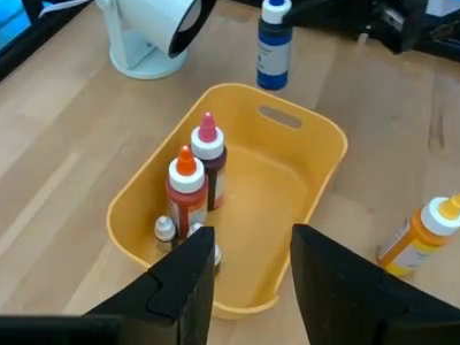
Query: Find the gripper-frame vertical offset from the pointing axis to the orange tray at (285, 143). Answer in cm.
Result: 4.3 cm down
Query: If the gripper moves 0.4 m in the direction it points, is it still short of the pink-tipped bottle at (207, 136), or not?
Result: nope
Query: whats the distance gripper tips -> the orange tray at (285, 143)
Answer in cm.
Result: 29.4 cm
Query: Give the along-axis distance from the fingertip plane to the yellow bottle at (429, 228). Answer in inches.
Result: 6.3 in
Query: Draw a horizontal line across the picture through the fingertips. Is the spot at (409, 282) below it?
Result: yep
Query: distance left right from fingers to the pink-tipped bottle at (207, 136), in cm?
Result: 2.2 cm to the left
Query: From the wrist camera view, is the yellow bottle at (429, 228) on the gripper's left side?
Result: nope
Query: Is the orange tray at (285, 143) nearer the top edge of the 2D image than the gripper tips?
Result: yep
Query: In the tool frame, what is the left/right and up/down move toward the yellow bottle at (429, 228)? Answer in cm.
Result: 15.0 cm to the right / 7.8 cm down
